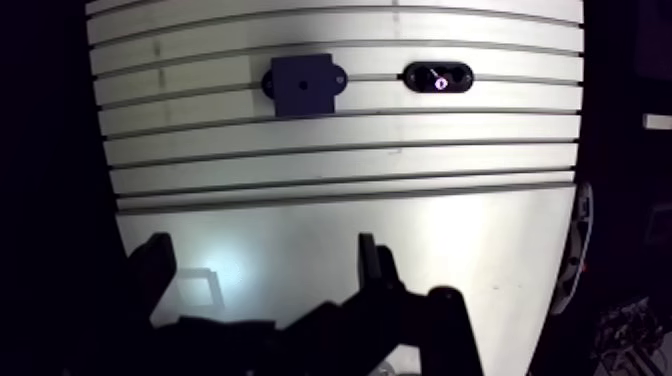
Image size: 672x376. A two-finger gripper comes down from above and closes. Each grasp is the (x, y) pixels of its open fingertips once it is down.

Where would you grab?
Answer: [[269, 86], [338, 81]]

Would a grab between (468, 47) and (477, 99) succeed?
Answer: No

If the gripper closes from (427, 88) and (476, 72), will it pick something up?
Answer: No

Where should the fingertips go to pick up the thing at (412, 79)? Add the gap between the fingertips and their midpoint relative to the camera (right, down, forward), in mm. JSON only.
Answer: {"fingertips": [[441, 97], [445, 59]], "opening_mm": 54, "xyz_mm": [155, -167, 501]}

